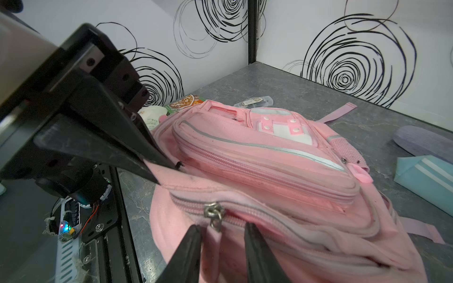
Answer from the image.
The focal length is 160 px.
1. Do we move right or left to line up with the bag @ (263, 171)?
Right
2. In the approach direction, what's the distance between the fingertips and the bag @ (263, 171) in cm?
~6.9 cm
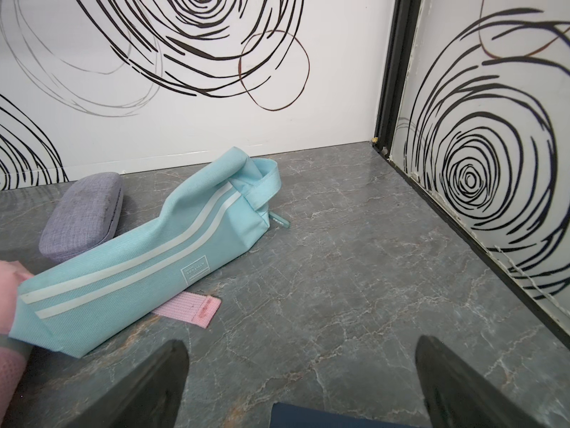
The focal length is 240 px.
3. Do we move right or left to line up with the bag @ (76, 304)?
Left
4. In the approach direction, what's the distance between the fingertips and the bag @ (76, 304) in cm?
~6.3 cm
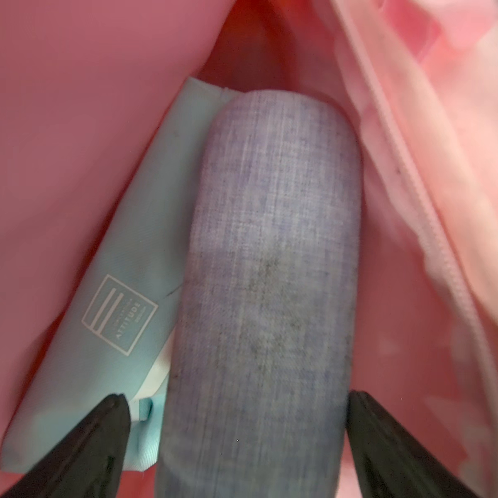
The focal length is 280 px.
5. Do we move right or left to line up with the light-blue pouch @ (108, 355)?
Left
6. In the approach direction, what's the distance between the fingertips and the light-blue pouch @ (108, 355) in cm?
~2.4 cm
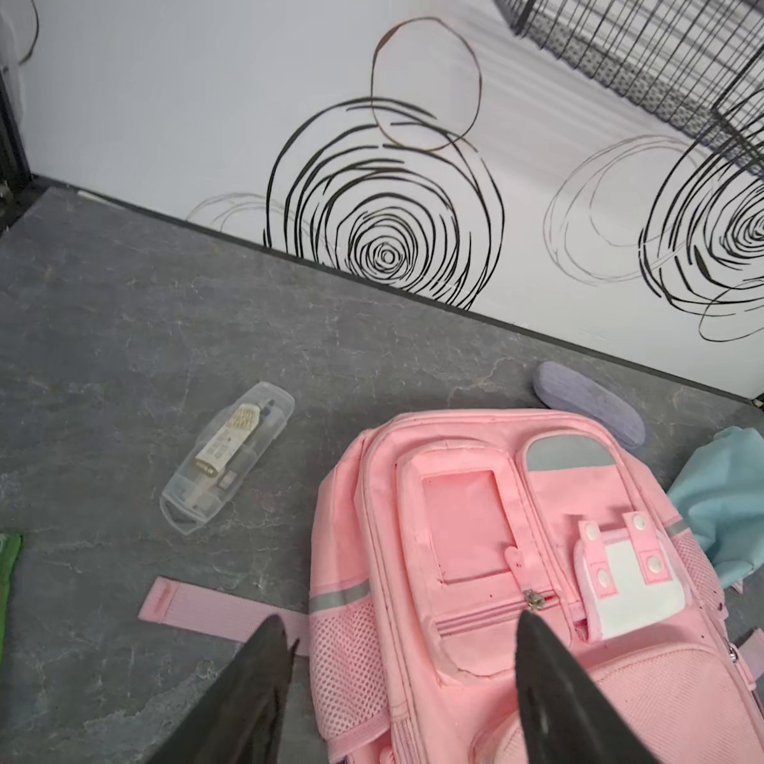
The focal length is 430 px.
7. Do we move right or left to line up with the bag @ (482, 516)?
Right
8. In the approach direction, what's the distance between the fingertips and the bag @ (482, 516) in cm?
~20.8 cm
